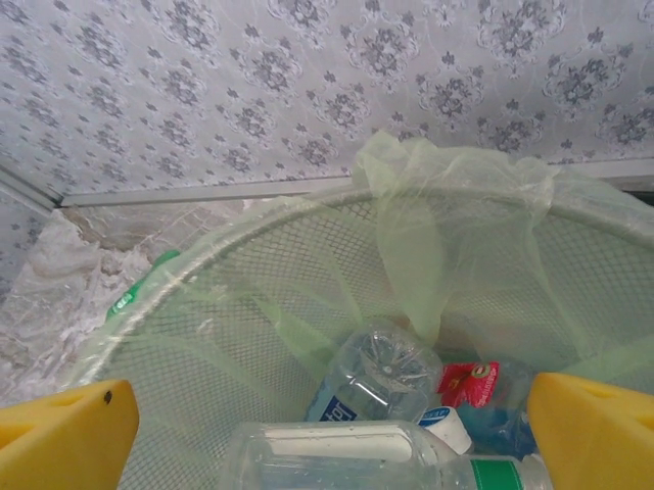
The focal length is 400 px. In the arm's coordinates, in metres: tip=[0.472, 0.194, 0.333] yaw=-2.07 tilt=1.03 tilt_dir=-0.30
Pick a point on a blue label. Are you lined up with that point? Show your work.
Blue label: at (444, 412)
Spot straight below the gripper: (410, 443)
Error right in the picture: about 0.015 m
Error up in the picture: about 0.019 m
Picture right, in the arm's axes = (cos(yaw), sin(yaw)) = (cos(-2.07), sin(-2.07)) = (-0.479, -0.878)
Picture up, in the arm's axes = (-sin(yaw), cos(yaw)) = (0.878, -0.479)
Move = error right * picture right + error up * picture up = 0.015 * (-0.479, -0.878) + 0.019 * (0.878, -0.479) = (0.009, -0.022) m
New position = tip + move = (0.472, 0.194) + (0.009, -0.022) = (0.481, 0.172) m
Distance to move = sqrt(0.009^2 + (-0.022)^2) = 0.024 m
Lined up (within 0.02 m)? 0.024 >= 0.02, so no
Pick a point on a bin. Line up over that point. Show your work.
Bin: at (232, 331)
Spot straight below the gripper: (410, 443)
Error right in the picture: about -0.073 m
Error up in the picture: about 0.048 m
Picture right, in the arm's axes = (cos(yaw), sin(yaw)) = (cos(-2.07), sin(-2.07)) = (-0.479, -0.878)
Picture up, in the arm's axes = (-sin(yaw), cos(yaw)) = (0.878, -0.479)
Move = error right * picture right + error up * picture up = -0.073 * (-0.479, -0.878) + 0.048 * (0.878, -0.479) = (0.077, 0.041) m
New position = tip + move = (0.472, 0.194) + (0.077, 0.041) = (0.549, 0.235) m
Distance to move = sqrt(0.077^2 + 0.041^2) = 0.087 m
Lined up to begin with (within 0.02 m)? 0.087 >= 0.02, so no
